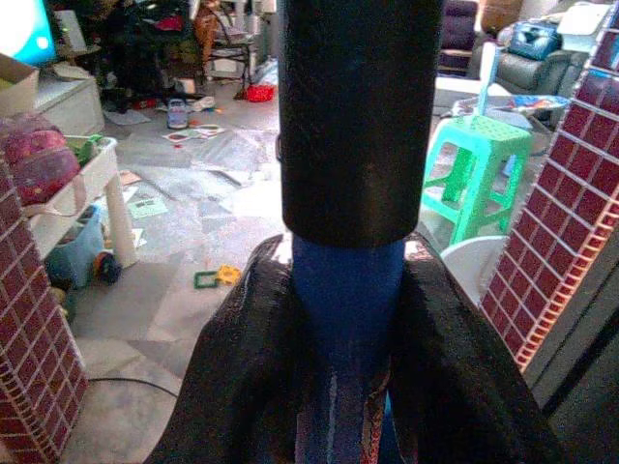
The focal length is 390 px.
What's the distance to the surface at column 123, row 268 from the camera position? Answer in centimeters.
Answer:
About 118.3 centimeters.
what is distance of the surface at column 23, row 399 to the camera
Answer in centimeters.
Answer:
About 64.7 centimeters.
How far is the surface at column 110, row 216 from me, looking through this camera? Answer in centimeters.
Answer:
About 110.6 centimeters.
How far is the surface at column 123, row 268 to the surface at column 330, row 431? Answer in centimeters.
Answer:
About 124.3 centimeters.
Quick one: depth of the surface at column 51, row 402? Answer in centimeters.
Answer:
About 73.6 centimeters.
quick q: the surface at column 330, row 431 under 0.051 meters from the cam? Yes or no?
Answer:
No.
